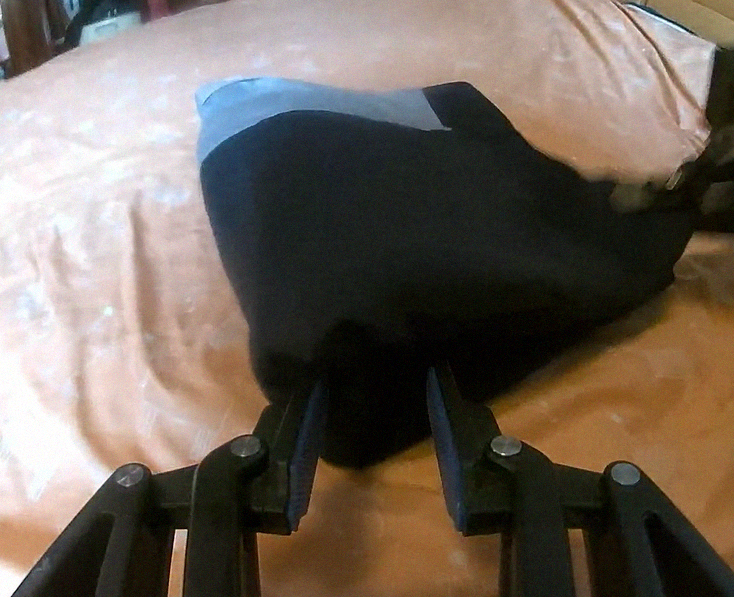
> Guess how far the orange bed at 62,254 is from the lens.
23.4 cm
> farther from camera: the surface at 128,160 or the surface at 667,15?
the surface at 667,15
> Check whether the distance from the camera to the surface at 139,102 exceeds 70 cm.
no
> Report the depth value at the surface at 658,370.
19.0 cm
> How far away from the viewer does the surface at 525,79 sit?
47.3 cm
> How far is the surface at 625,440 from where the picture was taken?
16.5 cm
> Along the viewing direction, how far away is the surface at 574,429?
17.2 cm
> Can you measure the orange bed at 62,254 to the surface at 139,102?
28.9 cm
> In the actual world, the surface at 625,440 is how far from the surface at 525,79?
50.3 cm
